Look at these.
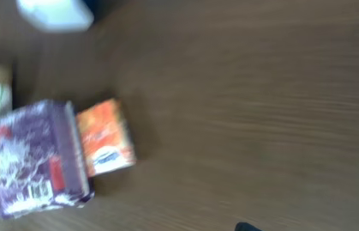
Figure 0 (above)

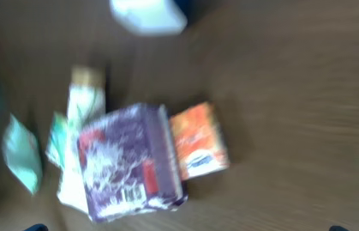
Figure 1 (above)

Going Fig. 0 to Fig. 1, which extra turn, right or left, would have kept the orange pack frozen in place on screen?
right
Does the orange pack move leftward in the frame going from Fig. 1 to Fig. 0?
yes
